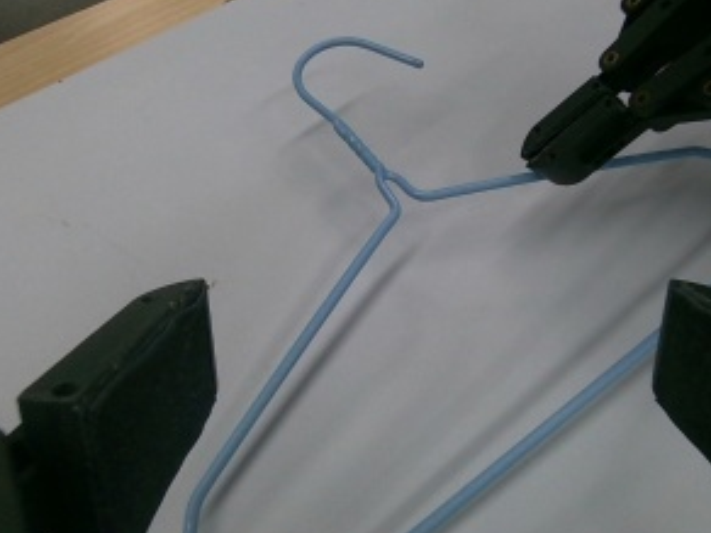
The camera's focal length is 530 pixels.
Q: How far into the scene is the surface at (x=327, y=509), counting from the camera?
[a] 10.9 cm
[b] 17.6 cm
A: [b]
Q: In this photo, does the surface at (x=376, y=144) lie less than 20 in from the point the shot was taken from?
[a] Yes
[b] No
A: [a]
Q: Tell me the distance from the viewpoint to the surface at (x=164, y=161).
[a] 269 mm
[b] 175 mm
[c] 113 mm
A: [a]
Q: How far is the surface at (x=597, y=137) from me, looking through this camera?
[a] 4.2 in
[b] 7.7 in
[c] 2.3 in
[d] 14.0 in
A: [b]
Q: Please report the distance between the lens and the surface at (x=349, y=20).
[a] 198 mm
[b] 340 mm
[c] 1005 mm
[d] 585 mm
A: [b]
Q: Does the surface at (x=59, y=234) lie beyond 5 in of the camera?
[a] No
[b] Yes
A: [b]
